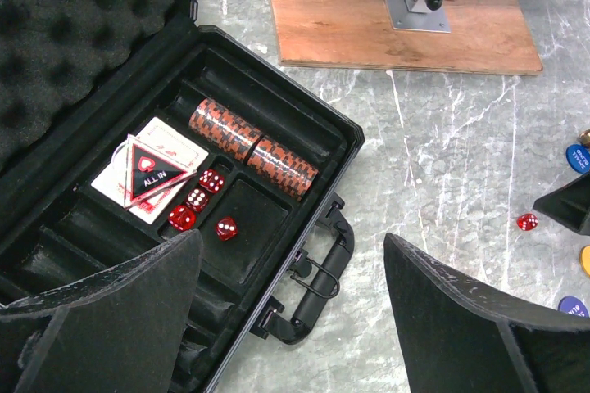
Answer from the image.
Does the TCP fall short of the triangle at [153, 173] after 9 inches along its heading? no
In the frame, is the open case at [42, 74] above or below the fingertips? above
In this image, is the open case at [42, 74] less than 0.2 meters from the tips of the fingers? no
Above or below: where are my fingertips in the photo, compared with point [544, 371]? above
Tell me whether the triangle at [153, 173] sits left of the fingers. yes
